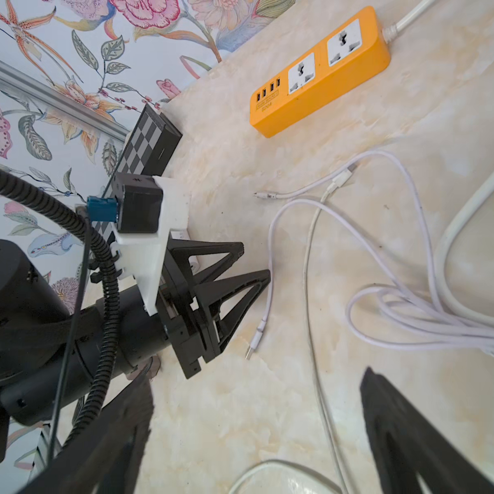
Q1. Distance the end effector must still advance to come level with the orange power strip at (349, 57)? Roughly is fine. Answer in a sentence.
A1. Depth-wise, along the approach, the orange power strip at (349, 57) lies in front of the fingers by 24 centimetres.

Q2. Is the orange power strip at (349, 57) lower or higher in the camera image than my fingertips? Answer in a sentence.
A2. The orange power strip at (349, 57) is higher in the camera image.

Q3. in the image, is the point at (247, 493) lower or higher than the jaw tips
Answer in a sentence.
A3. The point at (247, 493) is lower in the image.

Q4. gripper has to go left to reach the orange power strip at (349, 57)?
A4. nope

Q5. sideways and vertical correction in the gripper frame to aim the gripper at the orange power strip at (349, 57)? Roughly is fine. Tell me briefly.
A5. You'd move 8 centimetres to the right and 11 centimetres up.

